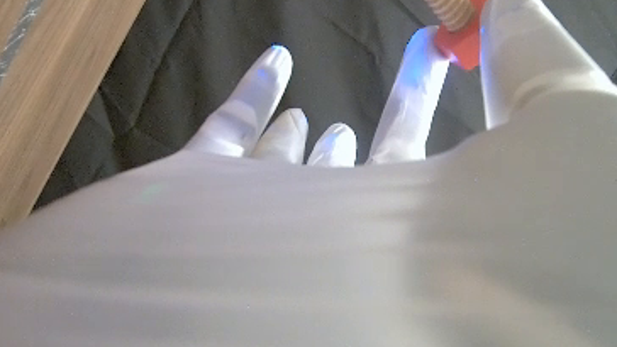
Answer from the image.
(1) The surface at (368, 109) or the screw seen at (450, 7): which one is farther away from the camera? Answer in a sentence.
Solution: The more distant is the surface at (368, 109).
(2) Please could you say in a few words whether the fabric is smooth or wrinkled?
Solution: Wrinkled
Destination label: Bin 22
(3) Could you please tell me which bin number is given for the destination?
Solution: Bin 22
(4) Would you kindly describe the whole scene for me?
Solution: A white, glove-like hand with its fingers spread fills much of the view, above a wrinkled black cloth. Near the top right there is a red piece with a tan, ridged part, close to the fingers. A strip of wood-grained material runs along the left side.
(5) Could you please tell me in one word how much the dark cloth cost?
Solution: Unknown
